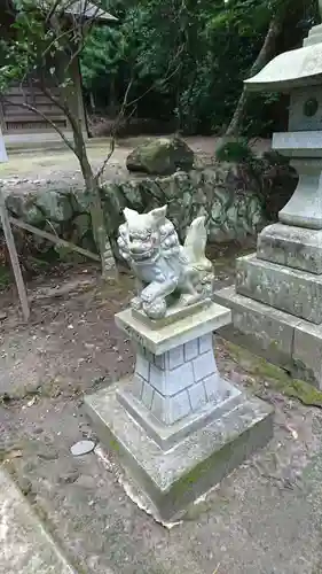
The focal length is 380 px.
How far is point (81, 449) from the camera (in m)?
2.211
